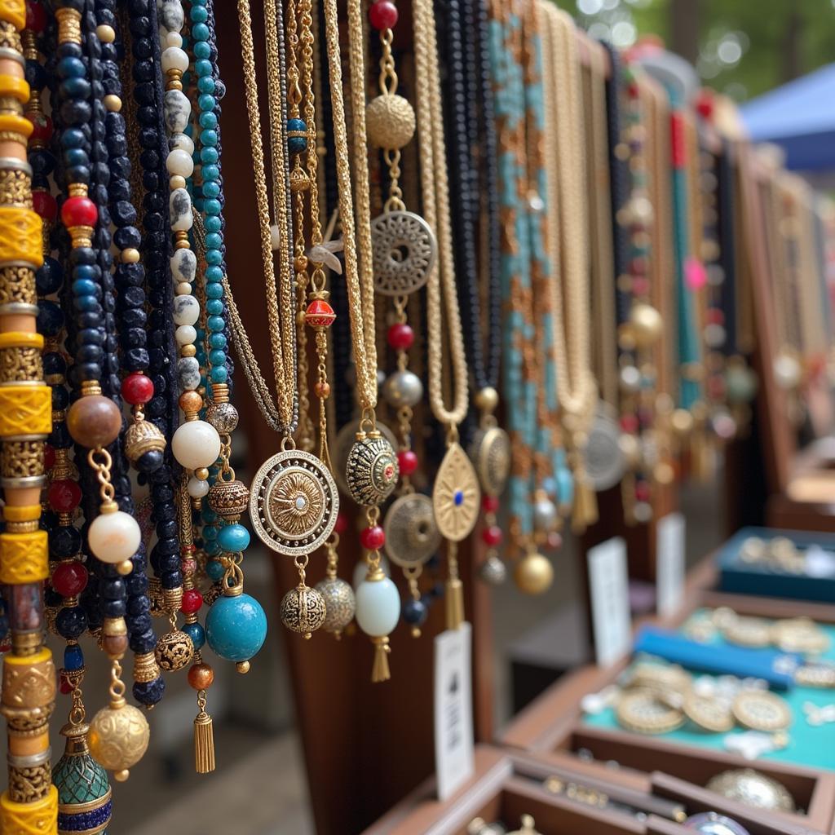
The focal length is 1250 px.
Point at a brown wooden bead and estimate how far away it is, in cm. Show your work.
Position in the image: (94, 421)
Edge pixels: (67, 422), (121, 419)
Span in the image = sqrt((121 - 67)^2 + (422 - 419)^2) = 54 px
True span ≈ 1.9 cm
Distance from the camera = focal length * true span / span in the image = 1250 * 1.9 / 54 = 44.0 cm
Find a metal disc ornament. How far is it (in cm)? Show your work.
Position in the image: (293, 502)
Edge pixels: (293, 449), (293, 556)
Span in the image = 556 - 449 = 107 px
True span ≈ 4.3 cm
Distance from the camera = focal length * true span / span in the image = 1250 * 4.3 / 107 = 50.2 cm
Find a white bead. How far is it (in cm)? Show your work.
Position in the image: (114, 536)
Edge pixels: (89, 542), (140, 531)
Span in the image = sqrt((140 - 89)^2 + (542 - 531)^2) = 52 px
True span ≈ 1.9 cm
Distance from the camera = focal length * true span / span in the image = 1250 * 1.9 / 52 = 45.7 cm
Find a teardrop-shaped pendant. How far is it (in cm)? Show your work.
Position in the image: (456, 495)
Edge pixels: (455, 541), (456, 443)
Span in the image = sqrt((456 - 455)^2 + (541 - 443)^2) = 98 px
True span ≈ 4.7 cm
Distance from the camera = focal length * true span / span in the image = 1250 * 4.7 / 98 = 59.9 cm
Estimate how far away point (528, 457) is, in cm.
67.9
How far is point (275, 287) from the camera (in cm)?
50.0
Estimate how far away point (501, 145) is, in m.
0.648
